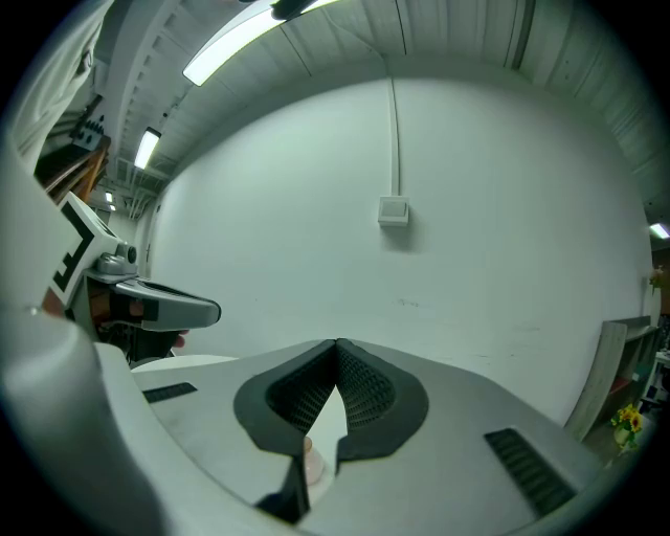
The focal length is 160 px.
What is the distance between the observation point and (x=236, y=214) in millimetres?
758

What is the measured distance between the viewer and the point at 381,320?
0.440 m

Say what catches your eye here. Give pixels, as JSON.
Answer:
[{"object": "bottle", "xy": [311, 461]}]

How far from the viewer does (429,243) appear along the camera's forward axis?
1.351 ft

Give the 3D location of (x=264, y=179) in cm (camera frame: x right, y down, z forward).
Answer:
(-35.5, -42.8, 69.7)

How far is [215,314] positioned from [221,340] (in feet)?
2.782

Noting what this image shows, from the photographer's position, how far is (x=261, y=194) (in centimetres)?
69.1

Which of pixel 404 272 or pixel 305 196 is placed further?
pixel 305 196

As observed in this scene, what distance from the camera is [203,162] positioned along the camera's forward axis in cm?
115.2

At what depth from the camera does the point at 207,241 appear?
0.866 m

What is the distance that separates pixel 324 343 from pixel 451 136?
0.724 m

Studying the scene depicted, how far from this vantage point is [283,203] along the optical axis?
62.5cm

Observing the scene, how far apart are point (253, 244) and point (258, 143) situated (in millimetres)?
673

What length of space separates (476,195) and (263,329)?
91.0 centimetres

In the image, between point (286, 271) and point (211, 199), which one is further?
point (211, 199)

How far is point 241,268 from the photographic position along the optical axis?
2.263 ft

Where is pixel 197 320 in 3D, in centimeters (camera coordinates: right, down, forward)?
(-14.0, 5.7, 12.6)

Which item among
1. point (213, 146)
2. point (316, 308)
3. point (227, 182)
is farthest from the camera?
point (213, 146)
